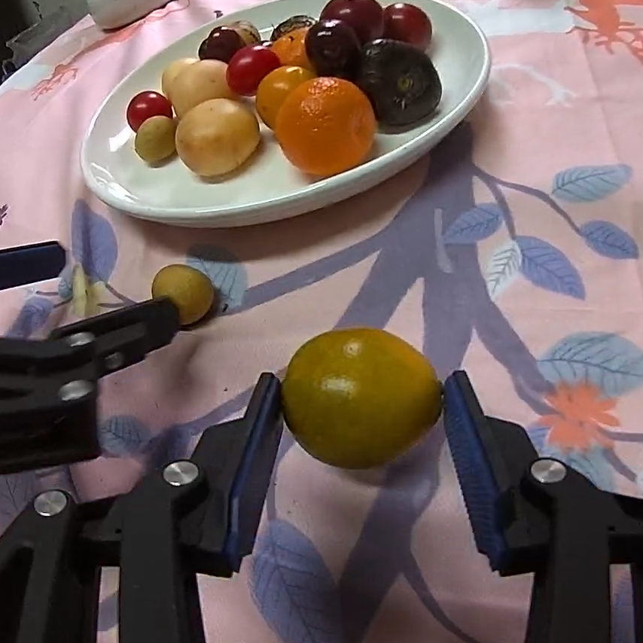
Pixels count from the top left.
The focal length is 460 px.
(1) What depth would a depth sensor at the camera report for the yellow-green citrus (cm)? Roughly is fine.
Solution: About 11 cm.
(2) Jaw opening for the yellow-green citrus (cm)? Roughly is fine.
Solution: About 4 cm.
